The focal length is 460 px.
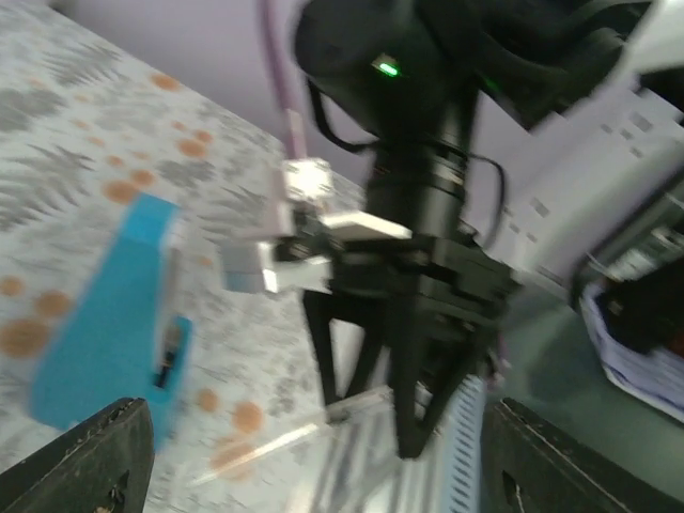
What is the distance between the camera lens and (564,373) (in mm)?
675

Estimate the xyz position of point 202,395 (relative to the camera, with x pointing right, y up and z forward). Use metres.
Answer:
(-0.125, -0.125, 0.406)

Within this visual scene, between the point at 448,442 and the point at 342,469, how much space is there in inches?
5.11

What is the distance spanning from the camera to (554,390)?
63.7cm

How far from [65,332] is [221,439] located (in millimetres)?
170

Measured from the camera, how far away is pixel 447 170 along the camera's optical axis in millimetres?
246

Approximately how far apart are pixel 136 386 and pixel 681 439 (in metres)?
0.76

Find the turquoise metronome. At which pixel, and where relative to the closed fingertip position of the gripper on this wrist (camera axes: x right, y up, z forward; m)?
(117,321), offset (-0.133, -0.005, 0.178)

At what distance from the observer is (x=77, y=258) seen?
1.442ft

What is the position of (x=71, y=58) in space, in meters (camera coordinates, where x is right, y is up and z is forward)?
(-0.407, 0.298, 0.661)

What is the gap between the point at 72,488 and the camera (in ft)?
0.20

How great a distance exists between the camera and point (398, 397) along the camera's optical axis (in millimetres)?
216

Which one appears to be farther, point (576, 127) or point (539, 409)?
point (576, 127)

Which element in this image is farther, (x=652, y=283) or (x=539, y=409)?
(x=652, y=283)

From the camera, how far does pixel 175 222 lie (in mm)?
262

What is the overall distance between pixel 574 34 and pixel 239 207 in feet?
1.49

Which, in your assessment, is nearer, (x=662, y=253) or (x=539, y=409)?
(x=539, y=409)

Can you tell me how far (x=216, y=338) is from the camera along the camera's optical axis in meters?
0.45
